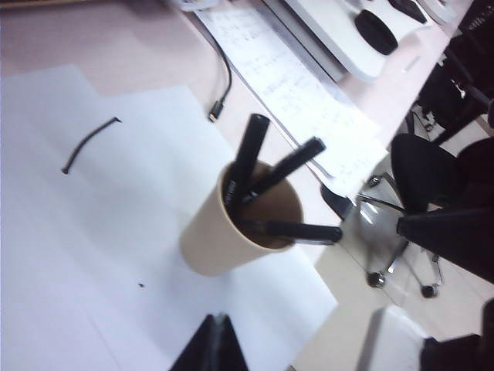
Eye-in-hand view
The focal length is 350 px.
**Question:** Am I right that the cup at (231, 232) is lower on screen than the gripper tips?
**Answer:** No.

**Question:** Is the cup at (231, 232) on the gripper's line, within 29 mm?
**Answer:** No.

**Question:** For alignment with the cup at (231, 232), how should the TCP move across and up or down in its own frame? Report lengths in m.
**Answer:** Left 0.006 m; down 0.061 m.

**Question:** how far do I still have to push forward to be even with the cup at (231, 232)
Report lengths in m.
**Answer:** 0.125 m.

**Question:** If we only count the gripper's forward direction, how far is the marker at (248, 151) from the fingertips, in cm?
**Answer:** 15.8 cm.

